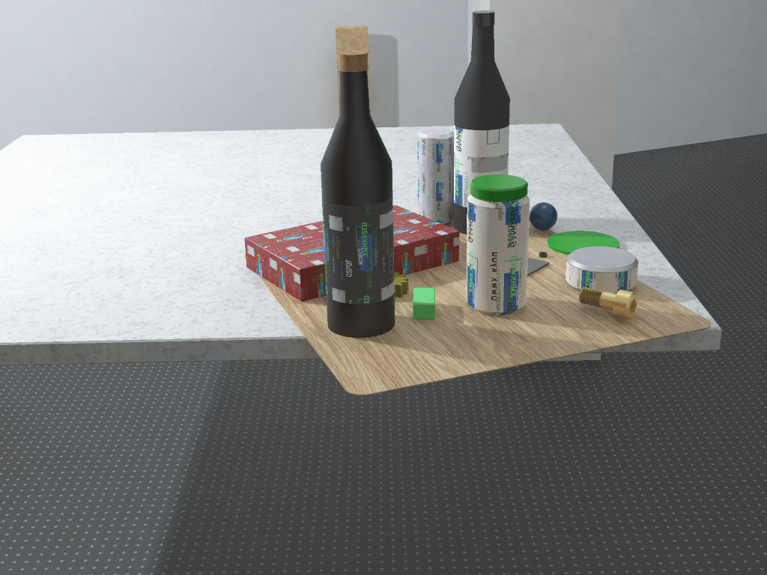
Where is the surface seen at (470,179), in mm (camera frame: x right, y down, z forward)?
(119, -149, 1382)

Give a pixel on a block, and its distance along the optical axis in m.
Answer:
(424, 303), 1.131 m

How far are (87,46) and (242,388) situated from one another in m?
1.648

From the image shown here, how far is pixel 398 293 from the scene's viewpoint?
1201 millimetres

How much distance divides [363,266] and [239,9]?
2865mm

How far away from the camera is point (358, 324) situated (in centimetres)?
108.9

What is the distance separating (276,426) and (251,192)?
2.742 ft

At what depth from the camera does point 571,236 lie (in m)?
1.383

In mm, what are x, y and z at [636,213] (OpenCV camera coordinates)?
(954, -281, 3785)

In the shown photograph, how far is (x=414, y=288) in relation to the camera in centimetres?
117.4

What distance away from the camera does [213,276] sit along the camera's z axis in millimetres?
1284

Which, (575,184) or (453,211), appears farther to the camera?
(575,184)

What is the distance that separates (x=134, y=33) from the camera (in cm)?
357.7

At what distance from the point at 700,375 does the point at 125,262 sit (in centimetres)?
166.6

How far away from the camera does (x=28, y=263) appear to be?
134.3 centimetres

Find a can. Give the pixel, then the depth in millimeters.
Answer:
(601, 269), 1181 millimeters

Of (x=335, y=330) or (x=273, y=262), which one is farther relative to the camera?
(x=273, y=262)

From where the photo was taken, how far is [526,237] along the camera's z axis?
112.3cm
